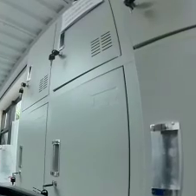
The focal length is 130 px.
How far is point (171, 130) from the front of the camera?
0.201m

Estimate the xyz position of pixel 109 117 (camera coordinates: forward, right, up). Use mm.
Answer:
(282, 26, -41)

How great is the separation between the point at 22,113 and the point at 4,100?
318.1 centimetres

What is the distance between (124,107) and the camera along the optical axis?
0.270 m

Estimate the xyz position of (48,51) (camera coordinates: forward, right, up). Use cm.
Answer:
(60.8, -22.6, 22.9)

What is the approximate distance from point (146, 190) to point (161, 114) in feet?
0.428

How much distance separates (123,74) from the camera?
0.982 ft

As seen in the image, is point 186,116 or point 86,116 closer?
point 186,116

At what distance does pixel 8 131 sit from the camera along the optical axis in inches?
111.12

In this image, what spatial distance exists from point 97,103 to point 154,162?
0.178 meters

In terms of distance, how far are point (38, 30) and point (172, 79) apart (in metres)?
2.187

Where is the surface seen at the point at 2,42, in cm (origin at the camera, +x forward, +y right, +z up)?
(187.4, -151.4, 102.4)

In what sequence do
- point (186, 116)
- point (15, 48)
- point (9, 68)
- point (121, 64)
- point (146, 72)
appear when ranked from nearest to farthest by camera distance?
point (186, 116) → point (146, 72) → point (121, 64) → point (15, 48) → point (9, 68)

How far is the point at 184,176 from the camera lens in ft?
0.527

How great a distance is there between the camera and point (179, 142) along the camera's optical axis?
0.187 m

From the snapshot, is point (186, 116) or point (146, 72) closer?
point (186, 116)

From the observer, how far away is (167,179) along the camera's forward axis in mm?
171

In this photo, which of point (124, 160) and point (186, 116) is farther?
point (124, 160)

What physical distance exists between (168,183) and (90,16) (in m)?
0.533

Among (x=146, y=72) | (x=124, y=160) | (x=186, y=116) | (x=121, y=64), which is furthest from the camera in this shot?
(x=121, y=64)

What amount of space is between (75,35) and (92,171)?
1.501 ft

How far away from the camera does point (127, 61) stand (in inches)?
12.01

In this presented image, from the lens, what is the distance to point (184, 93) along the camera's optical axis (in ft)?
0.692
